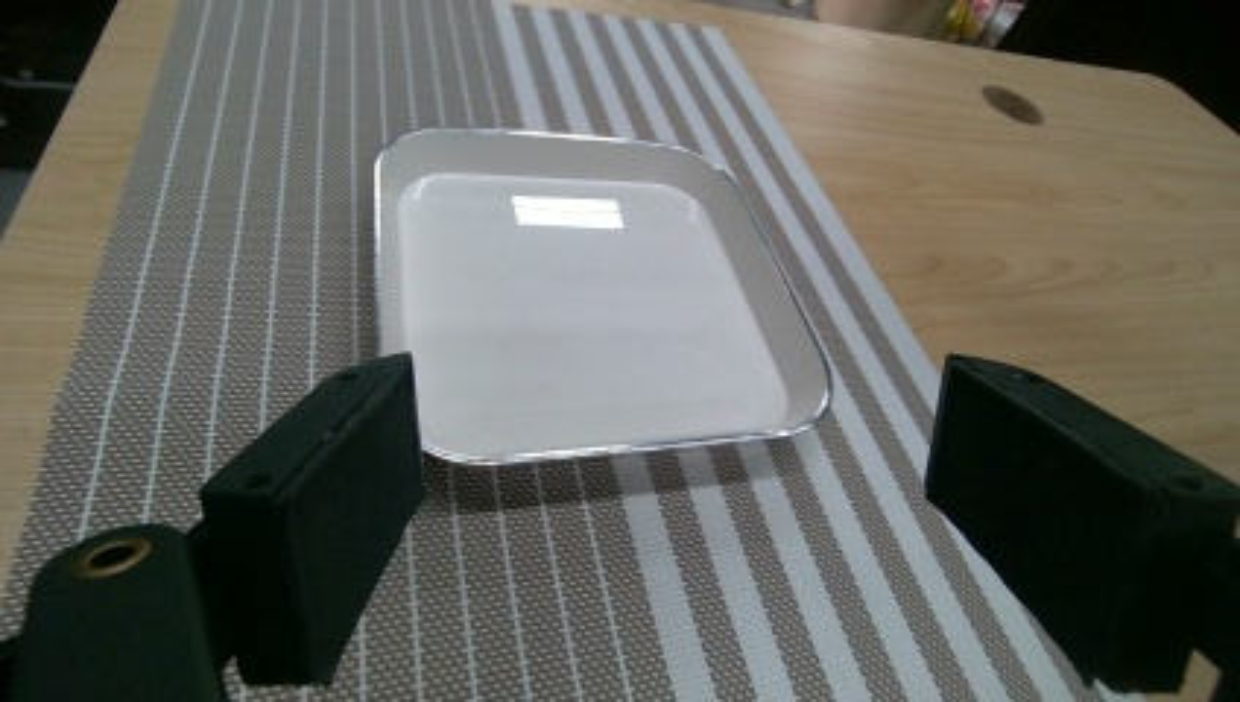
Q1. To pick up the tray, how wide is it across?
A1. approx. 156 millimetres

